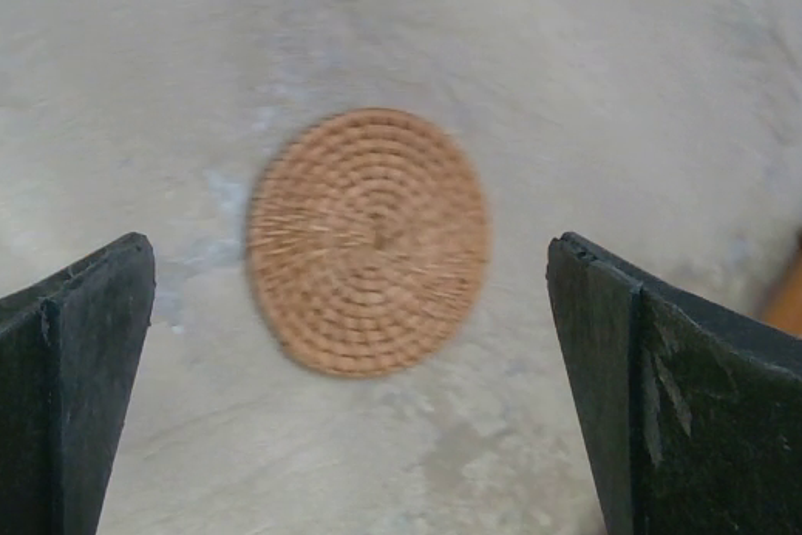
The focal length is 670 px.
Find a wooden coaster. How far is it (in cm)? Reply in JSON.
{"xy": [370, 224], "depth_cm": 24.8}
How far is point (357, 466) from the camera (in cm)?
25.4
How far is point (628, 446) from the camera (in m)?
0.106
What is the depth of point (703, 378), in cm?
8.3
